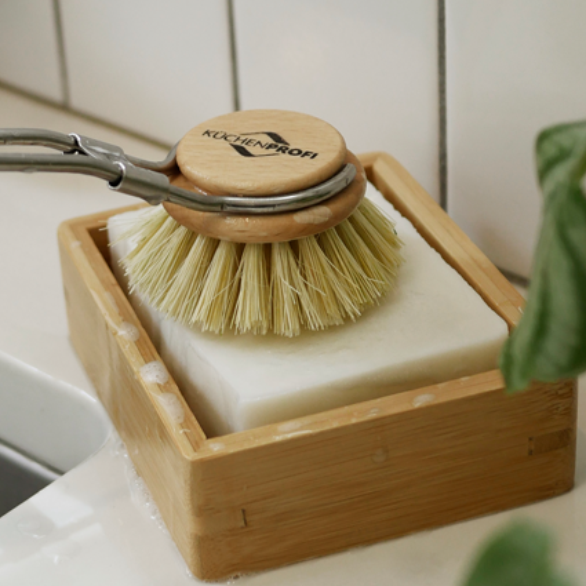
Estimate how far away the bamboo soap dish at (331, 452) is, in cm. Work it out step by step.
Opposite edges: (100, 401), (520, 293)
True span: about 14.6 cm
Span in the image = sqrt((520 - 100)^2 + (401 - 293)^2) = 434 px
Focal length: about 1570 px
Distance = focal length * true span / span in the image = 1570 * 14.6 / 434 = 52.8 cm
